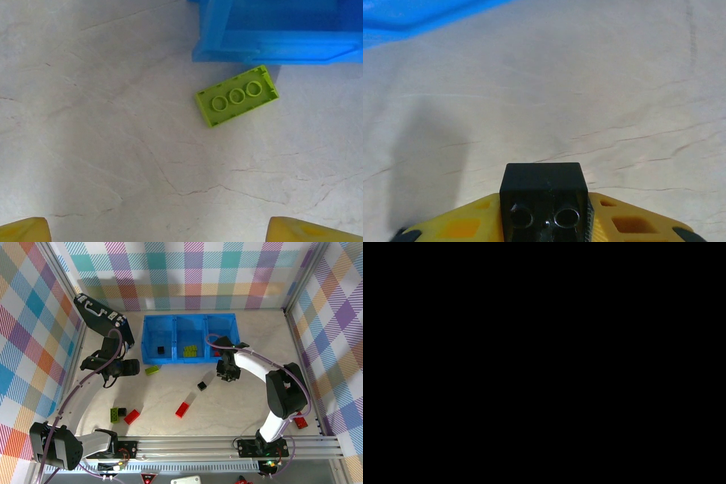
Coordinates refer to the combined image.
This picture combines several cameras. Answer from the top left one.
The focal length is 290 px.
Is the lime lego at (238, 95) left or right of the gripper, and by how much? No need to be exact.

0.07 metres to the right.

